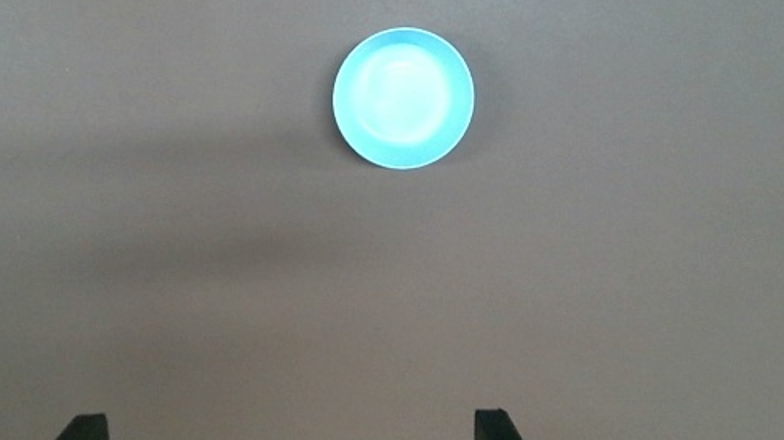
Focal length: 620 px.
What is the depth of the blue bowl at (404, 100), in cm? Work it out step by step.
Physical size ≈ 12.4 cm
Edges: (332, 98), (474, 98)
Size in pixels = 474 − 332 = 142 px
Depth = focal length × physical size ÷ size in pixels = 620 × 12.4 ÷ 142 = 54.1 cm
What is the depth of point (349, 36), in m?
0.555
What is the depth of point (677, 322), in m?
0.603
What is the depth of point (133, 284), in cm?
62.2
